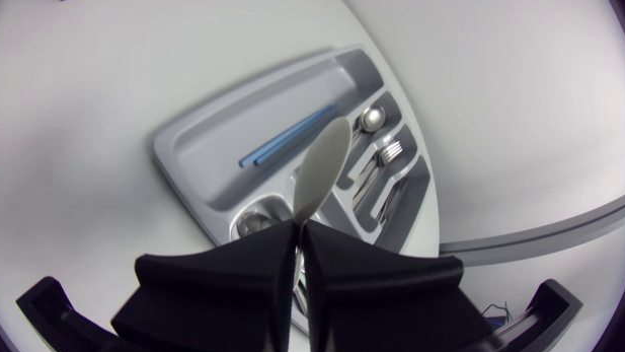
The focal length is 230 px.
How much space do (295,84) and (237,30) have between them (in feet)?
0.365

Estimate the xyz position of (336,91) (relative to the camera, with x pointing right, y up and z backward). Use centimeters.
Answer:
(4.0, 13.6, -35.7)

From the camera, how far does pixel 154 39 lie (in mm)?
175

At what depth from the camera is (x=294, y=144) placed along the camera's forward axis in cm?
26.7

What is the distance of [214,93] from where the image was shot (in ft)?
0.714

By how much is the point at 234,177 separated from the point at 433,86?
567 millimetres

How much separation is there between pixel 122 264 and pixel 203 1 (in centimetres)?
32.5

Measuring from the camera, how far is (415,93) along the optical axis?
573 mm

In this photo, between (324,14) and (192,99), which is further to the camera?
(324,14)

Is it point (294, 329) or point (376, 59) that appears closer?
point (294, 329)

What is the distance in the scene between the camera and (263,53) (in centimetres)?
27.4

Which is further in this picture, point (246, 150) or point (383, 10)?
point (383, 10)

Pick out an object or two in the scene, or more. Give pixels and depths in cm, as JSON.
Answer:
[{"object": "organizer", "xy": [207, 144], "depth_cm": 20.3}, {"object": "spoon", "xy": [371, 116], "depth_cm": 36.9}]

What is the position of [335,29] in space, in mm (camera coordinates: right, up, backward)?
(52, 306, -414)

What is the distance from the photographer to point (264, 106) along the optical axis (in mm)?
256

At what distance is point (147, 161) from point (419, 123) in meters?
0.663

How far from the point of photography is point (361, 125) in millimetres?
365

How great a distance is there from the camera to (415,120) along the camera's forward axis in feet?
1.864
